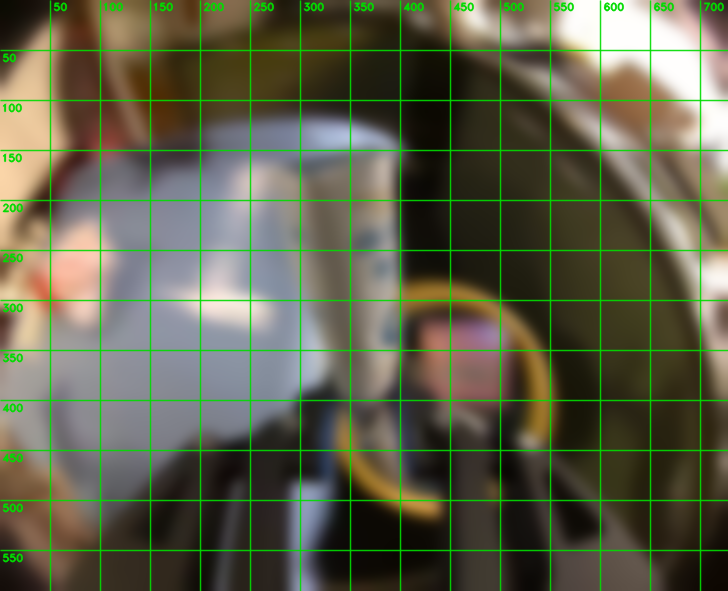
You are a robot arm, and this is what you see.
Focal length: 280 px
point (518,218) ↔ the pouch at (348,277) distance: 66.9 centimeters
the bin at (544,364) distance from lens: 26.1 centimeters
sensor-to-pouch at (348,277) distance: 6.2 centimeters
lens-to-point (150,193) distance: 29.5 centimeters
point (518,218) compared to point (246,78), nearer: point (518,218)
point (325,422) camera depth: 7.9 centimeters
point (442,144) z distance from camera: 91.3 centimeters
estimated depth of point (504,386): 23.1 centimeters
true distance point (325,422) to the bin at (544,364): 28.5 centimeters
